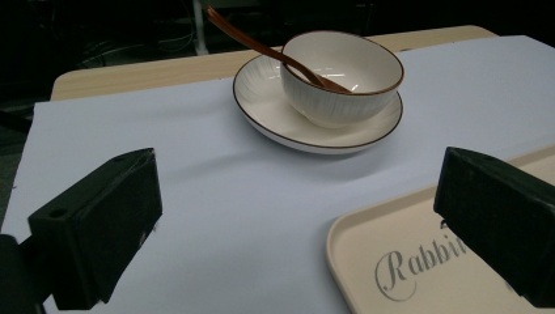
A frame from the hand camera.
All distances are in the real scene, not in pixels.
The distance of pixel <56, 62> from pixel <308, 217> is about 1491 millimeters.
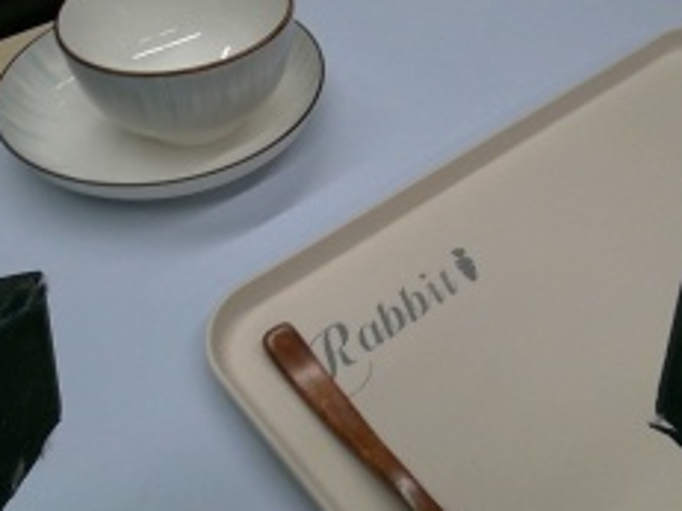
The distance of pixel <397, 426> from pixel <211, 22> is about 244 millimeters.
